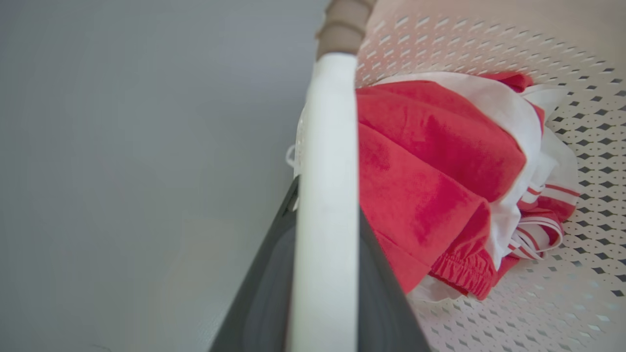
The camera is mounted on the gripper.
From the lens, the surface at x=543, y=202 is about 8 inches away.
